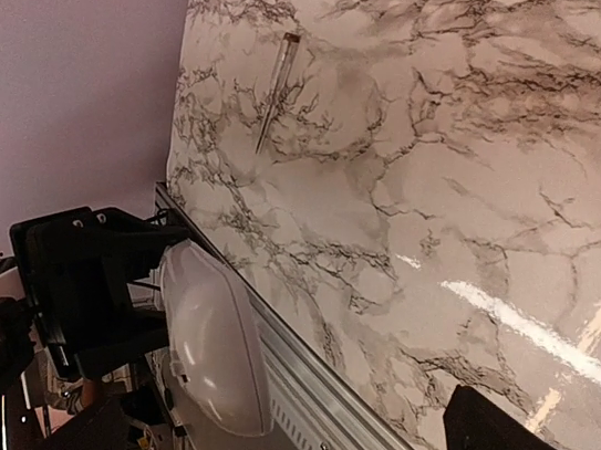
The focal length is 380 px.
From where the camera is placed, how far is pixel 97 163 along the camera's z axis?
0.664 metres

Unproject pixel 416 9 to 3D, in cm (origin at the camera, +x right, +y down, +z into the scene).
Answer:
(8.0, -14.5, 22.2)

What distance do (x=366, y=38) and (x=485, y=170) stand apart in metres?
0.138

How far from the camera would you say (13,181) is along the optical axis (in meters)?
0.582

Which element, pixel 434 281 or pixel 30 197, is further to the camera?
pixel 30 197

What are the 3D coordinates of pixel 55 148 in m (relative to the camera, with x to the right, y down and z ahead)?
(-0.458, -0.145, 0.606)

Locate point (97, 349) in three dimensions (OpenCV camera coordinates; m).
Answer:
(-0.108, 0.067, 0.177)

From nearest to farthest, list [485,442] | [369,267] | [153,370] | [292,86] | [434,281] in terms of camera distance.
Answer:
[485,442] < [434,281] < [369,267] < [292,86] < [153,370]

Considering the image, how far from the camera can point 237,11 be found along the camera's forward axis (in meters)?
0.427

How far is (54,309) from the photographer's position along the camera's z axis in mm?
174

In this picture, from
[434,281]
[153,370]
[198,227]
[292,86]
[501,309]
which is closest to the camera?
[501,309]

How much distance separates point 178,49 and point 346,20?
0.493m

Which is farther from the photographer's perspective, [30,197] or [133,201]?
[133,201]

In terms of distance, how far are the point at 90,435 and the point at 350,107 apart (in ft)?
0.890

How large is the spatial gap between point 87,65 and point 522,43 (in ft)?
2.236

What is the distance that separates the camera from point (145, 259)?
199 millimetres

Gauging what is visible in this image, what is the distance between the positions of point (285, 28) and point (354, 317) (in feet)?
0.926

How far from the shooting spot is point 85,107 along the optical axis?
0.608 meters

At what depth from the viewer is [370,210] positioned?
0.276m

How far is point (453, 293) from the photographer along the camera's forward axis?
222 mm

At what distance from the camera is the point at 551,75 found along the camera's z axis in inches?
6.24

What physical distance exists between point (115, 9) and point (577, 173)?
727mm
